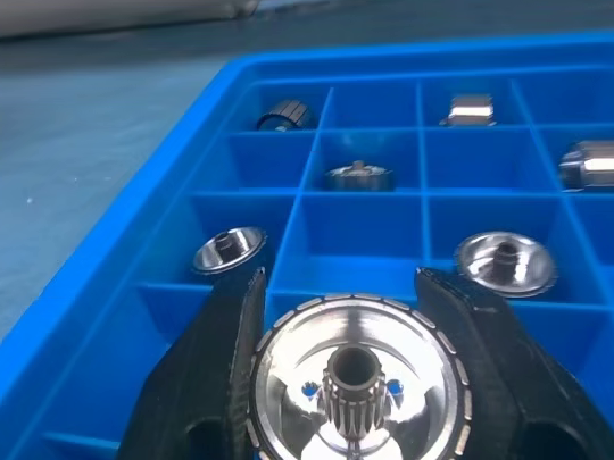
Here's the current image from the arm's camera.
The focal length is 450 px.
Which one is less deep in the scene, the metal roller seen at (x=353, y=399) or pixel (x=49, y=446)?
The metal roller seen at (x=353, y=399)

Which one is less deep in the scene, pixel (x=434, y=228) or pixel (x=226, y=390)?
Pixel (x=226, y=390)

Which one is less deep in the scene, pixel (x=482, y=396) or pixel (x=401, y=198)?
Pixel (x=482, y=396)

